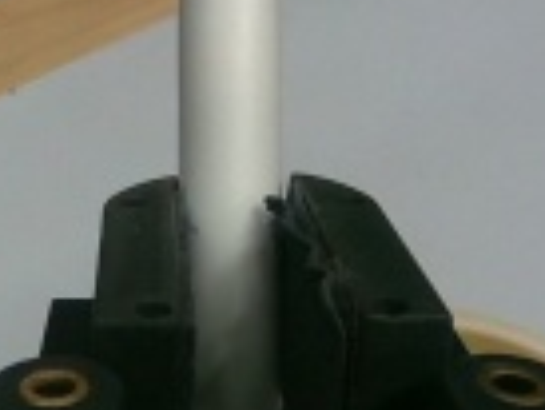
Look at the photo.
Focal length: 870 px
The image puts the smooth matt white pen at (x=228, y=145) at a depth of 8.9 cm.
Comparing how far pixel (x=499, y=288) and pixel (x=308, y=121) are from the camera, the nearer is pixel (x=499, y=288).
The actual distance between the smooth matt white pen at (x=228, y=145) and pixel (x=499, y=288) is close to 25.5 cm.
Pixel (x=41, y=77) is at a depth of 38.2 cm.
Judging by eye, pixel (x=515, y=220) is 35.3 cm from the camera.
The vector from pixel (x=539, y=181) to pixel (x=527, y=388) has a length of 31.2 cm.
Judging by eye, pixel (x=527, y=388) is 7.2 cm from the camera.
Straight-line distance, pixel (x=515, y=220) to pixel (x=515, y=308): 4.5 cm.
